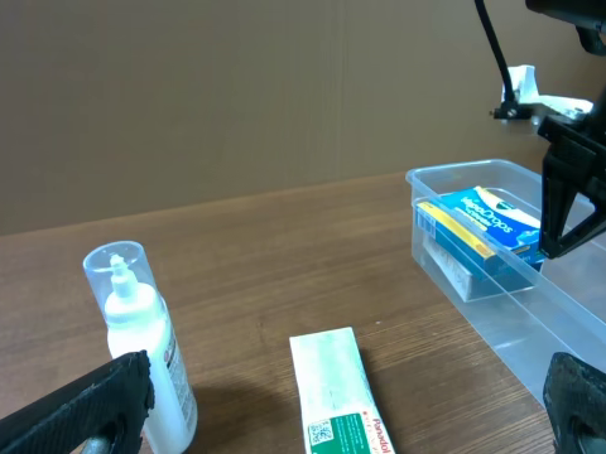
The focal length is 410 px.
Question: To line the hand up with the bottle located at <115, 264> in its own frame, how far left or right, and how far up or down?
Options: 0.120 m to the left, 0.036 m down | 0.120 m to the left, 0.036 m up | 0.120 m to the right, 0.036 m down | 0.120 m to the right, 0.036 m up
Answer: 0.120 m to the left, 0.036 m down

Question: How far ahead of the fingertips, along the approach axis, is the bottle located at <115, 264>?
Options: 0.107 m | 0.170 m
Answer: 0.107 m

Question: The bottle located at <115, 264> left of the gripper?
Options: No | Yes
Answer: Yes

